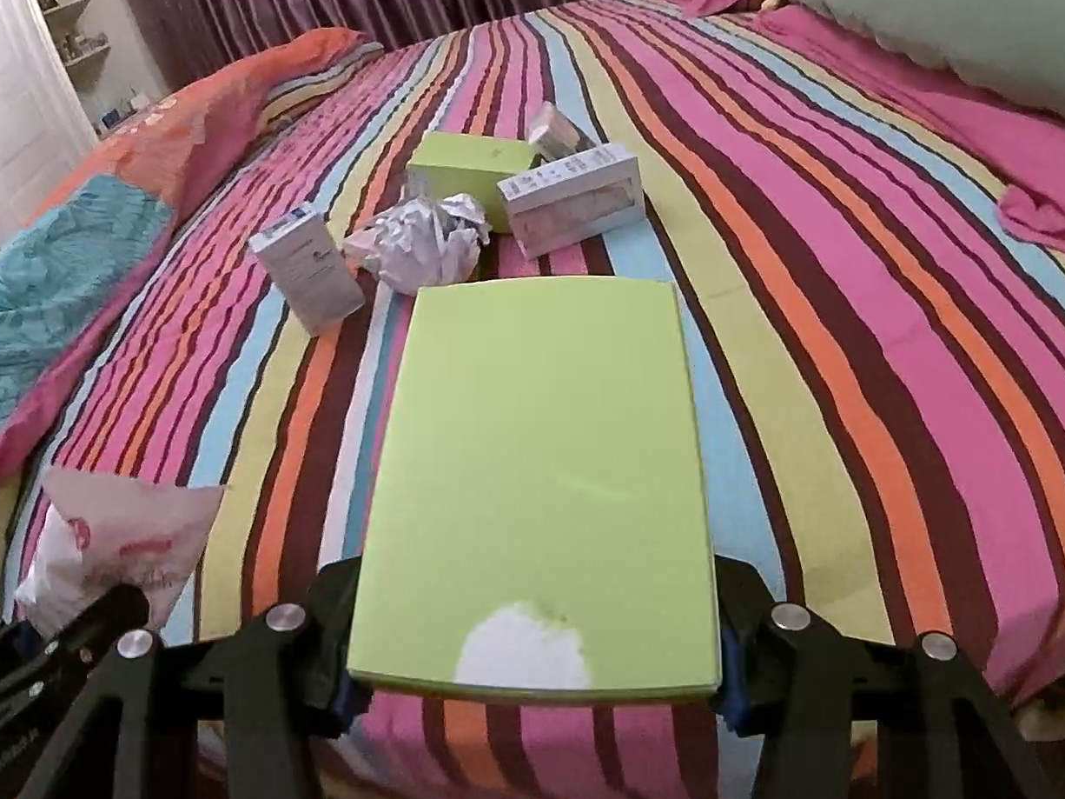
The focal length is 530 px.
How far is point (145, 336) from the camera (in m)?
0.43
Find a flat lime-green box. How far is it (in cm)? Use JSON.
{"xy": [541, 485], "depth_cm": 8.5}
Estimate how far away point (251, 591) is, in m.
0.21
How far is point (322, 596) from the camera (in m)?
0.08
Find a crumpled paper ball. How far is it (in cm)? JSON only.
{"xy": [420, 240], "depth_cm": 28.9}
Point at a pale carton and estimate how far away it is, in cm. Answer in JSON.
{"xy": [570, 201], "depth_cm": 30.4}
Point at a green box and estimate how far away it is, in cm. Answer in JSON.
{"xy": [472, 162], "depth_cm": 32.6}
